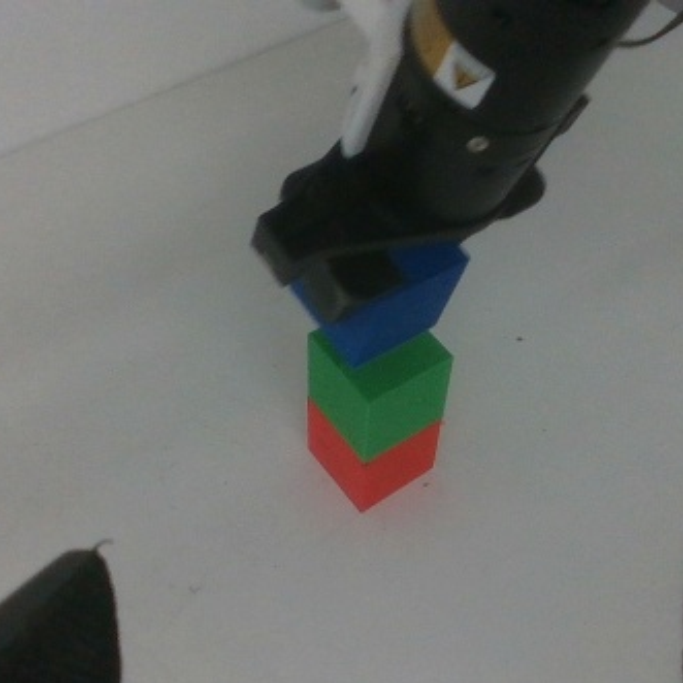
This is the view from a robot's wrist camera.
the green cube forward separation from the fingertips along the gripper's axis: 30 cm.
